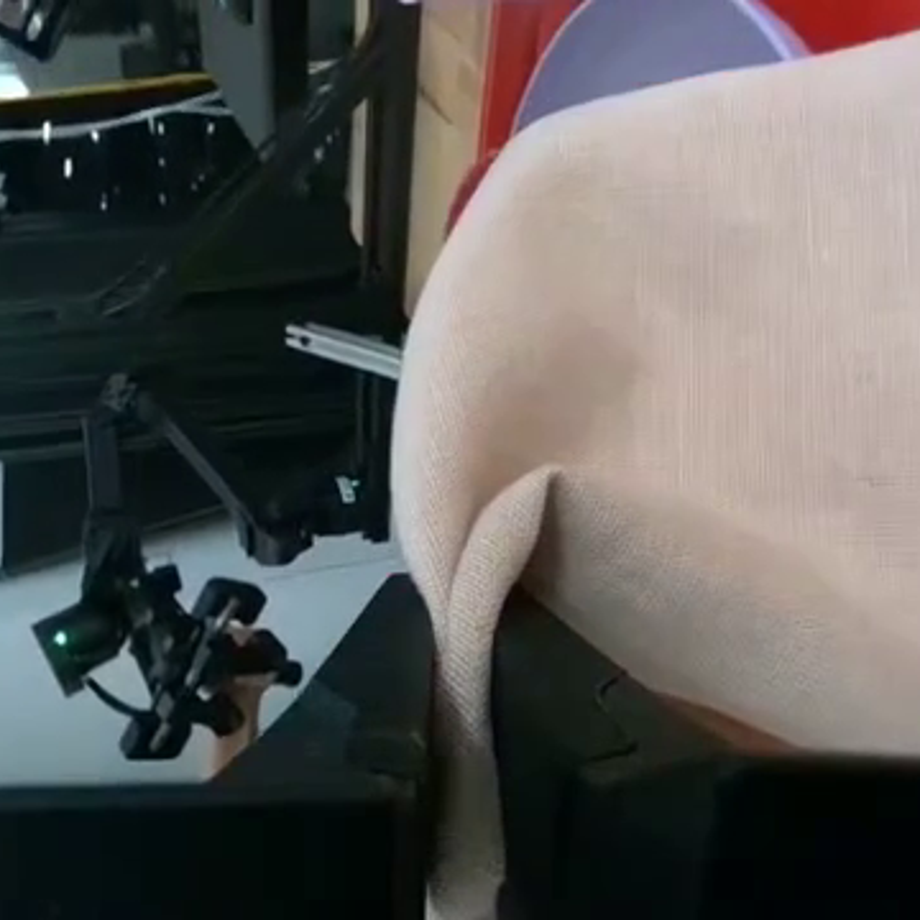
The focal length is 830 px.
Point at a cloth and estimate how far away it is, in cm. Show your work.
Position in the image: (716, 422)
Endpoints: (623, 94), (764, 728)
Size in the image = sqrt((764 - 623)^2 + (728 - 94)^2) = 649 px
Real size ≈ 10.7 cm
Distance from the camera = focal length * real size / size in the image = 830 * 10.7 / 649 = 13.7 cm
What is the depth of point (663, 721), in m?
0.065
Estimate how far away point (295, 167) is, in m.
0.665
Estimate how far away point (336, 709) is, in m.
0.068
